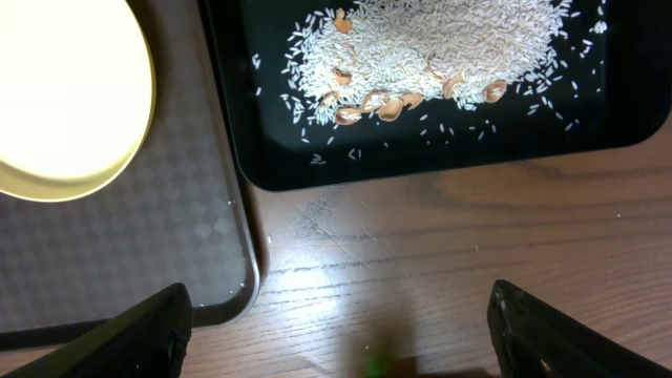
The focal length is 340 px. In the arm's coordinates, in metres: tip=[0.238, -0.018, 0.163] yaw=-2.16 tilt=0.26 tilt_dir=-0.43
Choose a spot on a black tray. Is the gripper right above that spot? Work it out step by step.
Black tray: pixel (622, 113)
Where the gripper would land: (343, 193)
Offset right in the picture ≈ 0.198 m
Offset up in the picture ≈ 0.062 m
Picture right, in the arm's axes = (cos(yaw), sin(yaw)) = (cos(-2.16), sin(-2.16)) = (-0.556, -0.831)
Picture up, in the arm's axes = (-sin(yaw), cos(yaw)) = (0.831, -0.556)
Move = offset right × picture right + offset up × picture up = 0.198 × (-0.556, -0.831) + 0.062 × (0.831, -0.556) = (-0.059, -0.199) m
Goal = tip + move = (0.238, -0.018) + (-0.059, -0.199) = (0.179, -0.217) m
Distance to move = √((-0.059)² + (-0.199)²) = 0.208 m
Lined up (within 0.02 m)? 0.208 ≥ 0.02, so no
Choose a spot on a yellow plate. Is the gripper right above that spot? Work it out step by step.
Yellow plate: pixel (78, 89)
Where the gripper would land: (343, 193)
Offset right in the picture ≈ -0.207 m
Offset up in the picture ≈ 0.081 m
Picture right, in the arm's axes = (cos(yaw), sin(yaw)) = (cos(-2.16), sin(-2.16)) = (-0.556, -0.831)
Picture up, in the arm's axes = (-sin(yaw), cos(yaw)) = (0.831, -0.556)
Move = offset right × picture right + offset up × picture up = -0.207 × (-0.556, -0.831) + 0.081 × (0.831, -0.556) = (0.182, 0.127) m
Goal = tip + move = (0.238, -0.018) + (0.182, 0.127) = (0.420, 0.109) m
Distance to move = √(0.182² + 0.127²) = 0.222 m
Lined up (within 0.02 m)? 0.222 ≥ 0.02, so no
